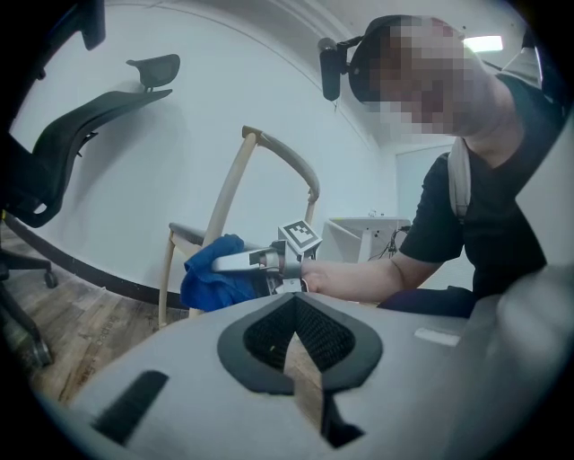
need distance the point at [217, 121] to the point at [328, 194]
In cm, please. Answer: ~95.9 cm
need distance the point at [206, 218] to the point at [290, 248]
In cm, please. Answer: ~55.3 cm
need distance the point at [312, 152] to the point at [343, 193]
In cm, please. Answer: ~49.0 cm
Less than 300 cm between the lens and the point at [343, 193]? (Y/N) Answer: Y
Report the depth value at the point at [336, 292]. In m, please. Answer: ~0.237 m
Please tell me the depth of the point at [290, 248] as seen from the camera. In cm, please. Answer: ~23.2 cm
